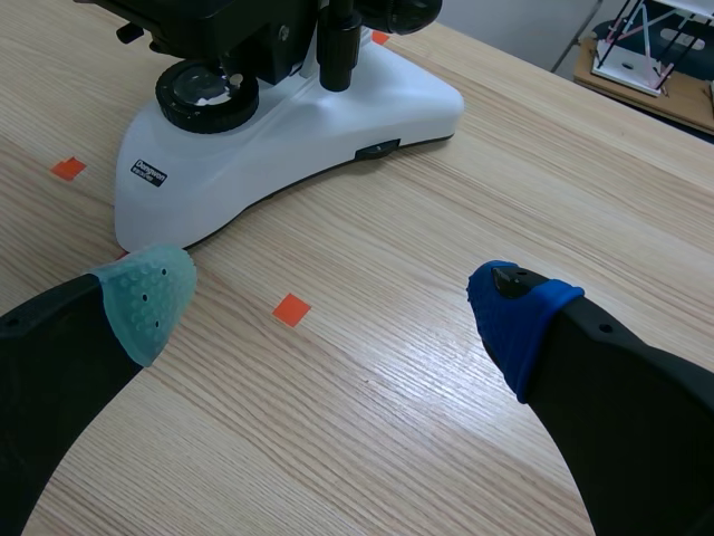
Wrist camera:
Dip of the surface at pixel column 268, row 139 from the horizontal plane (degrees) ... 50 deg
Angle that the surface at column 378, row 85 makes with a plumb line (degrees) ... 79 deg
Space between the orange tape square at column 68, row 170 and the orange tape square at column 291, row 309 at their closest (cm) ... 19 cm
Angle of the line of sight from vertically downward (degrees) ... 30 deg
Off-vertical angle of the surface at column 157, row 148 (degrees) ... 65 deg
